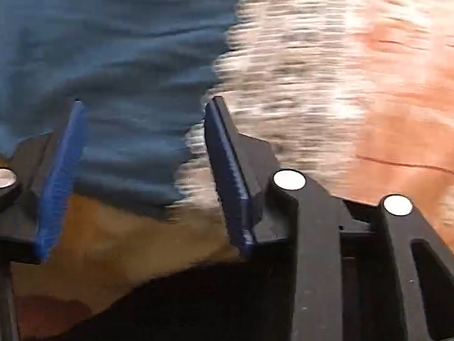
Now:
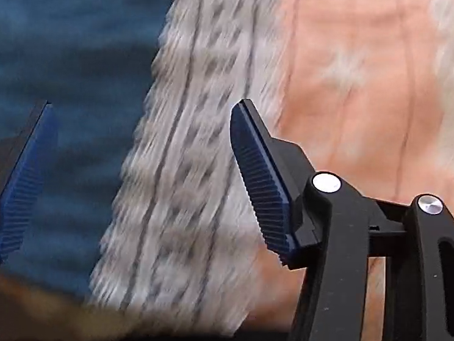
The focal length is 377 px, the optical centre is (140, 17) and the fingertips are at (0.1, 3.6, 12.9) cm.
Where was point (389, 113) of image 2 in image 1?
[449, 54]
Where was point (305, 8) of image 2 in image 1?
out of view
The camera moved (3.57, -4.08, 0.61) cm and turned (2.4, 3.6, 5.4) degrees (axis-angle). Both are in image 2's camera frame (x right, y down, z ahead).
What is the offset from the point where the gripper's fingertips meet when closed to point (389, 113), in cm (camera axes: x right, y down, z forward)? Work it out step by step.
Match in image 1: (449, 54)
Lens distortion: too large to triangulate
Depth by eye ≈ 16.7 cm
Right of the camera ≈ 13.6 cm
Down from the camera ≈ 5.2 cm
From the fingertips = (right, down, depth) - fingertips = (13.6, 5.2, 16.7) - (0.1, 3.6, 12.9) = (13.5, 1.6, 3.8) cm
Would closing now pinch that exact spot? no
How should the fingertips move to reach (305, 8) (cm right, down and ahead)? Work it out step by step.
Match in image 1: out of view, so can't triangulate
Depth by eye ≈ 24.2 cm
Right of the camera ≈ 11.4 cm
Down from the camera ≈ -0.6 cm
From the fingertips = (right, down, depth) - fingertips = (11.4, -0.6, 24.2) - (0.1, 3.6, 12.9) = (11.3, -4.2, 11.3) cm
Would closing now pinch that exact spot? no
